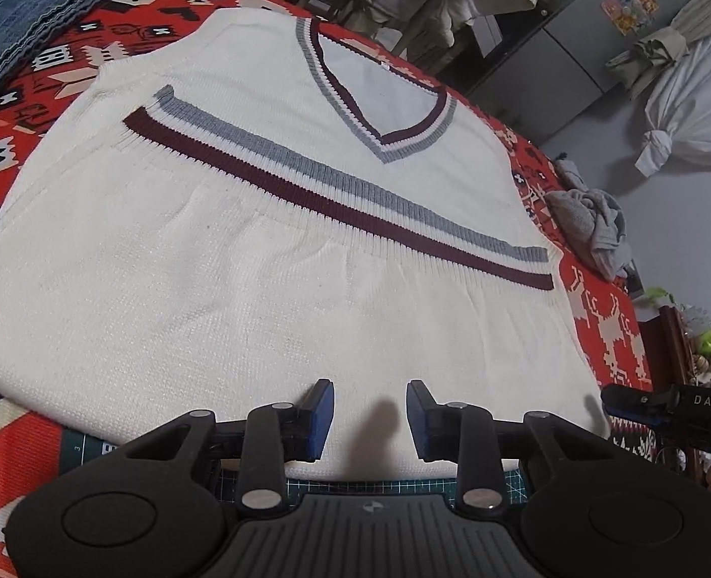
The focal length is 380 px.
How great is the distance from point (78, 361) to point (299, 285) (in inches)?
4.23

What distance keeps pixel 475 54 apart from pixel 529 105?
0.350m

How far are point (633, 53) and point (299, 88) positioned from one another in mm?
1698

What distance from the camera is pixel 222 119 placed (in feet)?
0.669

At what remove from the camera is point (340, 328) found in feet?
0.596

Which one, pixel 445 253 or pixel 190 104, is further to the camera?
pixel 445 253

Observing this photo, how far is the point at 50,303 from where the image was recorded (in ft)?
0.378

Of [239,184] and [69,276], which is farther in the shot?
[239,184]

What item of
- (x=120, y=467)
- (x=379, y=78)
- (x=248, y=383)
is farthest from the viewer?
(x=379, y=78)

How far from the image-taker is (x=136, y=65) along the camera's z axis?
7.31 inches

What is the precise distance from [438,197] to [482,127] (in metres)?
0.191

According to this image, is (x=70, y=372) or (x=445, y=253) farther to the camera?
(x=445, y=253)

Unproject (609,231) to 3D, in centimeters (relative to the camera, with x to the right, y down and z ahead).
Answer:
(31.5, -7.6, 38.6)

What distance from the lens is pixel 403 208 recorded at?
0.820 ft

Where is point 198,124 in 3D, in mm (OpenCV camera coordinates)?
(-93, -97, 192)

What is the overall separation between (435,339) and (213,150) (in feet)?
0.542

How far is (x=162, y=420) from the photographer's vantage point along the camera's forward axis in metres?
0.123

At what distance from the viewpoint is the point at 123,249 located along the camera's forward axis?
5.57 inches

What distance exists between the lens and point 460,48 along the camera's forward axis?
4.524 ft

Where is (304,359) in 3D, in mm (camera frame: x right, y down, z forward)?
(-23, 31, 165)

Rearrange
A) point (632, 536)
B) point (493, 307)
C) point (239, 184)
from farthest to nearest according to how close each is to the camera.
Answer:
1. point (493, 307)
2. point (239, 184)
3. point (632, 536)

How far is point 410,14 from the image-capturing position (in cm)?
80.1

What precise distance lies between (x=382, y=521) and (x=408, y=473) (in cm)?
12.3
